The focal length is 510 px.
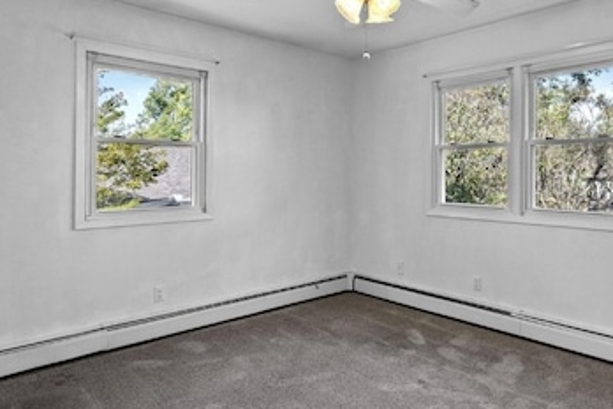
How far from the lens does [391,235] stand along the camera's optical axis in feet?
16.1

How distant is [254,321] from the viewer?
14.8 feet

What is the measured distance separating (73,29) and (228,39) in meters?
1.17

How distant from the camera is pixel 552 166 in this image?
359cm

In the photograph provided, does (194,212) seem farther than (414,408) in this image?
Yes

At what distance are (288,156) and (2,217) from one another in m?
2.21

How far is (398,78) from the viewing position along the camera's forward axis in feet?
15.5

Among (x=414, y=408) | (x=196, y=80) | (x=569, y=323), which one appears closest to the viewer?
(x=414, y=408)

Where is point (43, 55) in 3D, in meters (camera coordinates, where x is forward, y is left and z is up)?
(3.69, 1.70, 1.00)

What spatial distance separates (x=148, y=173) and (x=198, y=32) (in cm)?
121

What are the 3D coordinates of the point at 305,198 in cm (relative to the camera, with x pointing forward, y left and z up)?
(506, -2, 7)

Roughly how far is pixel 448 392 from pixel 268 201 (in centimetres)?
250

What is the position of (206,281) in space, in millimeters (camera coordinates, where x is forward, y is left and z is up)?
(4494, 781, -625)

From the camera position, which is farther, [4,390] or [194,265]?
[194,265]

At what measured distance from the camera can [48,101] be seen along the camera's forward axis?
147 inches

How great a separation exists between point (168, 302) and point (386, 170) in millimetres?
2227

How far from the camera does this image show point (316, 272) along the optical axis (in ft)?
16.9

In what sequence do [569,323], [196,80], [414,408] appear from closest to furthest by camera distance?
[414,408], [569,323], [196,80]

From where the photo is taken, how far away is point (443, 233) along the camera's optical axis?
438cm

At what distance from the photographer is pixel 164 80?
169 inches

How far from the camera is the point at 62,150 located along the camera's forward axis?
382cm

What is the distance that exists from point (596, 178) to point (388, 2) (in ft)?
6.74

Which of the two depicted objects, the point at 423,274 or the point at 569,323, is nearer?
the point at 569,323
